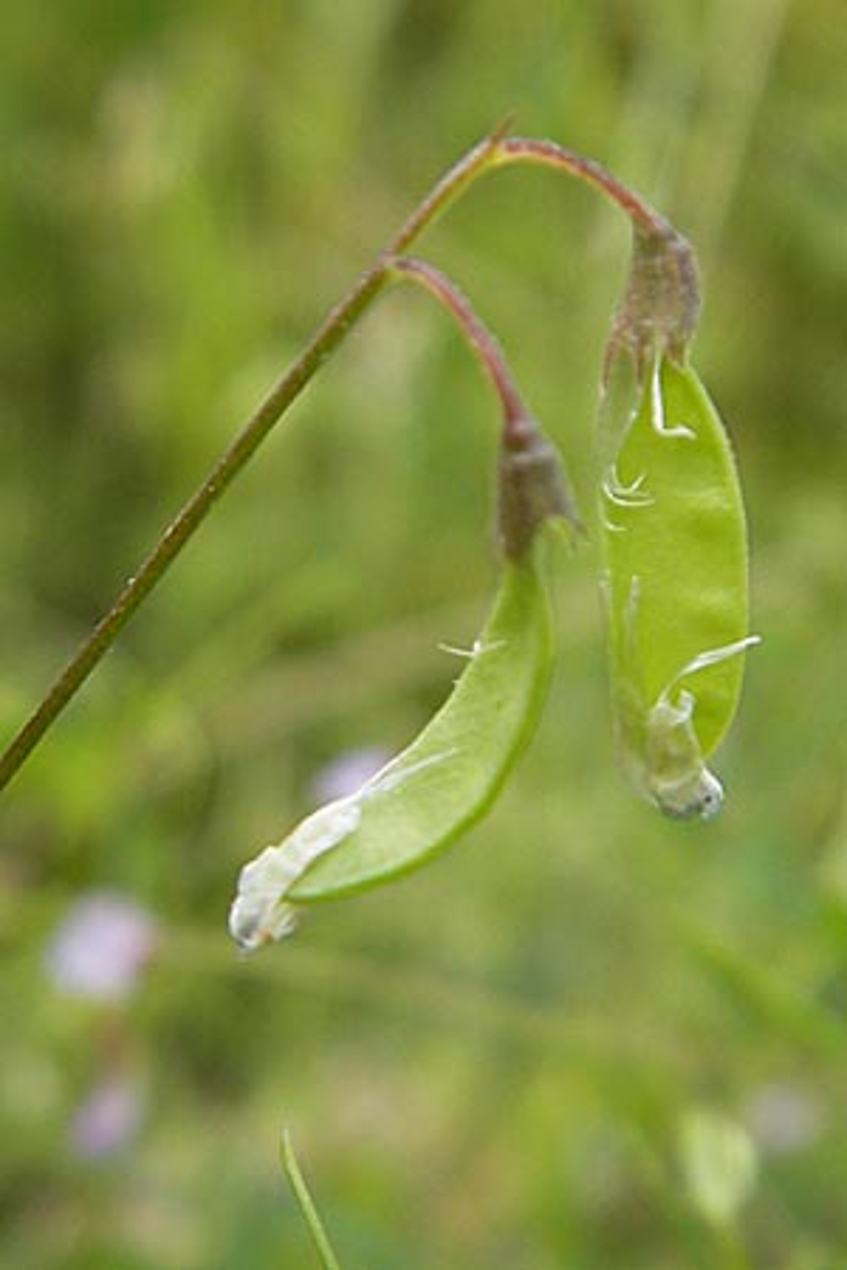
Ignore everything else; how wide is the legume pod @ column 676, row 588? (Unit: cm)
0.3 cm.
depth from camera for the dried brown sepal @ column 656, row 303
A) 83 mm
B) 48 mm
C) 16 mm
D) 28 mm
A
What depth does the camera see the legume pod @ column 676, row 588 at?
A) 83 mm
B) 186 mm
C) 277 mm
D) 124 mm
A
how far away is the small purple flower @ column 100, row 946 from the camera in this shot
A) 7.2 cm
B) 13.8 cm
B
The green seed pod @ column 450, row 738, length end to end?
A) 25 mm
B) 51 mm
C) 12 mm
C
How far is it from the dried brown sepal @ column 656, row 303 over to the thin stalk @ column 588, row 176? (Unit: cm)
0.4 cm.
